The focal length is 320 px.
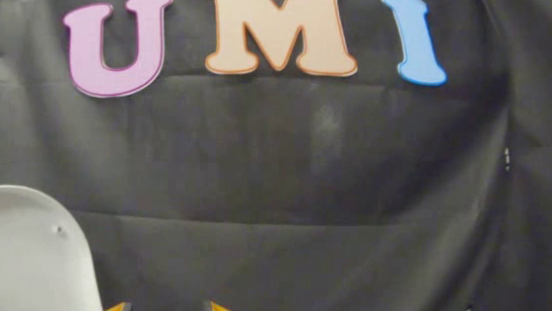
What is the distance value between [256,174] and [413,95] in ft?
1.432

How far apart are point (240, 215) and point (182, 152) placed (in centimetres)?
19.6

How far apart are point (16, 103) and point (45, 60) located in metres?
0.149

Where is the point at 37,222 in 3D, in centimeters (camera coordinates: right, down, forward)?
(-36.8, 11.9, 39.7)

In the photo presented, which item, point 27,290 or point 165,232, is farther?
point 165,232

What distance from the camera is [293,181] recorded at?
68.5 cm

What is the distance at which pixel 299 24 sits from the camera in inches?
26.70

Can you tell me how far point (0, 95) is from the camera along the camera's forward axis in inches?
23.37

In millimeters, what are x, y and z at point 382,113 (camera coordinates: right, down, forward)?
(249, -111, 709)

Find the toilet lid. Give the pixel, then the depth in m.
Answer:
(12, 279), 0.325 m

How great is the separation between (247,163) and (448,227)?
55.4 cm

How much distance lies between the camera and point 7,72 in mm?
606

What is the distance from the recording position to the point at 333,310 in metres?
0.686

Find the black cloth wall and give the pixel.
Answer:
(307,209)

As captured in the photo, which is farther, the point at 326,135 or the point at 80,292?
the point at 326,135

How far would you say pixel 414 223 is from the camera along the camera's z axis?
726mm

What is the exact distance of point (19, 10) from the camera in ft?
2.027

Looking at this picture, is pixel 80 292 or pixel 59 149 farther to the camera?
pixel 59 149

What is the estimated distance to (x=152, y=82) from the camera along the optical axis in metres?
0.659
